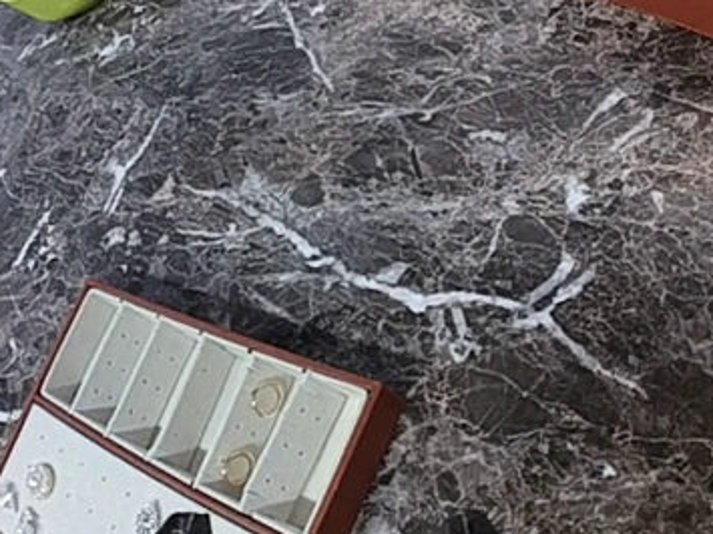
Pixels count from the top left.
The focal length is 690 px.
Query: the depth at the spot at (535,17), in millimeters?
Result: 287 millimeters
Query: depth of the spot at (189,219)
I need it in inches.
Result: 12.6 inches
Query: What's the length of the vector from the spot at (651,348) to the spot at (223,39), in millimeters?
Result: 284 millimeters
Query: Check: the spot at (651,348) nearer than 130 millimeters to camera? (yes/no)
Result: no
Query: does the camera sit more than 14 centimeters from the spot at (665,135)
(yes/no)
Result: yes
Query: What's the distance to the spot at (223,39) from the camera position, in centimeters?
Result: 37.3 centimeters
